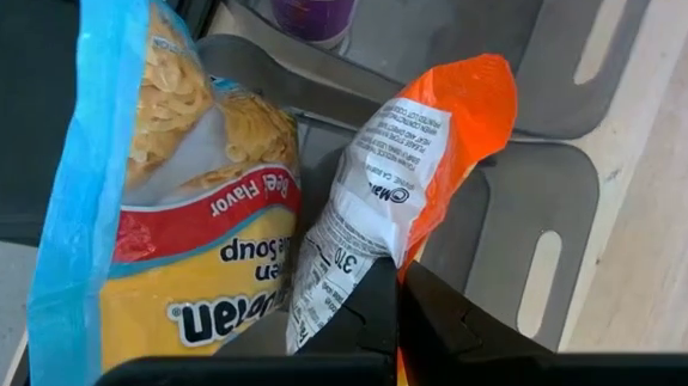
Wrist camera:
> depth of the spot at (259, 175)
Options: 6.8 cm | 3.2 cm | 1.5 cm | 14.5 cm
14.5 cm
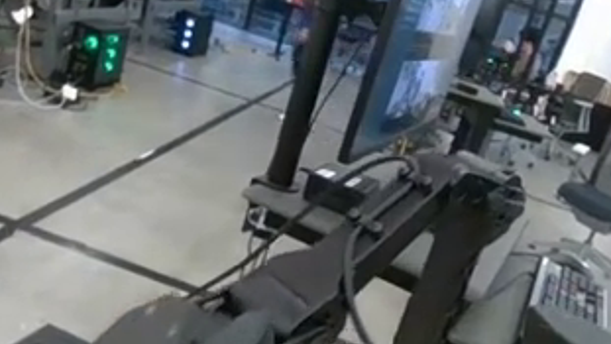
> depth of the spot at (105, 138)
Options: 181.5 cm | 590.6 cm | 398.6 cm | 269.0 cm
398.6 cm
